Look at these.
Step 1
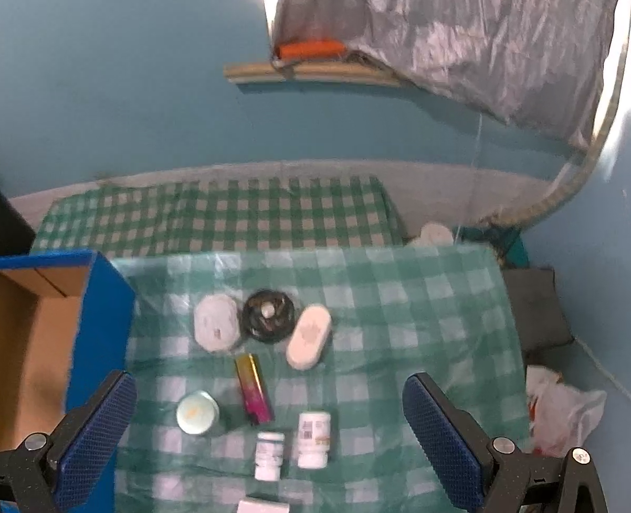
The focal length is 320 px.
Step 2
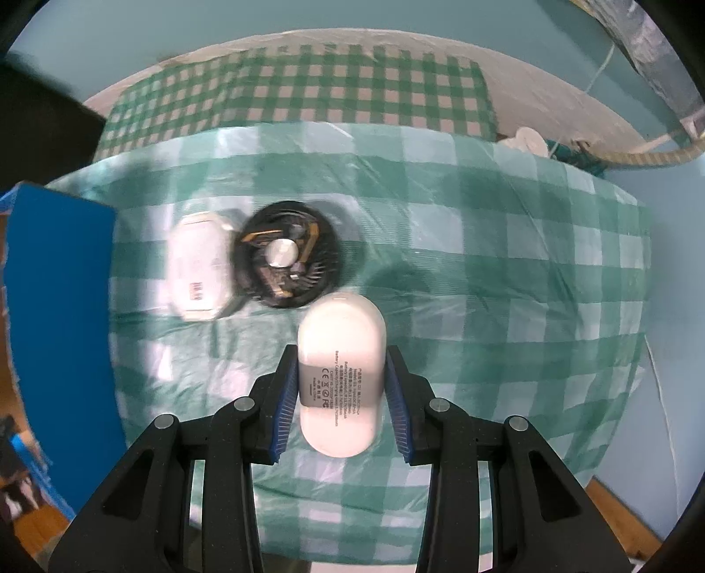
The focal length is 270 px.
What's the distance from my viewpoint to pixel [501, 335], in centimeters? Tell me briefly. About 15 cm.
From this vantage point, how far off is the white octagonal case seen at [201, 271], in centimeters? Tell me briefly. About 15 cm.
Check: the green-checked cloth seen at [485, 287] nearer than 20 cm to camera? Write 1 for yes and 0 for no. 1
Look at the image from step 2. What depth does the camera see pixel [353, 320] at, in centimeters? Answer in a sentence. It's roughly 10 cm from the lens.
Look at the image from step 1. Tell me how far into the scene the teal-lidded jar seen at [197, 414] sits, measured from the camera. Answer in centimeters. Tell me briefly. 25 cm, roughly.
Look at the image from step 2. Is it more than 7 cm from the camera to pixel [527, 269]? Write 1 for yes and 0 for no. 1
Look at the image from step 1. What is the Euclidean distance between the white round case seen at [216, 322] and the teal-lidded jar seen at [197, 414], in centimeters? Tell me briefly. Roughly 11 cm in a straight line.
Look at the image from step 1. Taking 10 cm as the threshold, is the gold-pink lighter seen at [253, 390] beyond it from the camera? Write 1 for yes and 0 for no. 1
